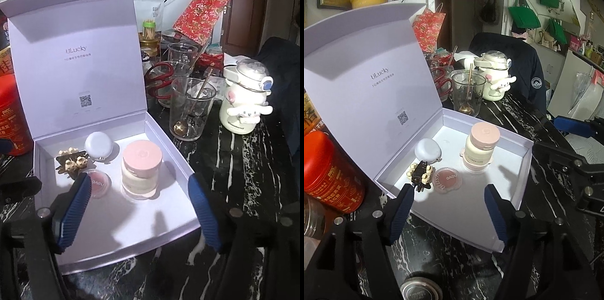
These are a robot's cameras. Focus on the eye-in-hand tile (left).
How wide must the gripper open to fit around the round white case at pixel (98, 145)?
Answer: 0.051 m
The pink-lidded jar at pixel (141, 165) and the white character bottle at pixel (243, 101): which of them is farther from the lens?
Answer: the white character bottle
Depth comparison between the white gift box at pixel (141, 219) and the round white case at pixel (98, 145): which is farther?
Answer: the round white case
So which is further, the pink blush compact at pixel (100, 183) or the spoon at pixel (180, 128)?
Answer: the spoon
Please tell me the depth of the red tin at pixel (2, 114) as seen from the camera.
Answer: 0.269 m
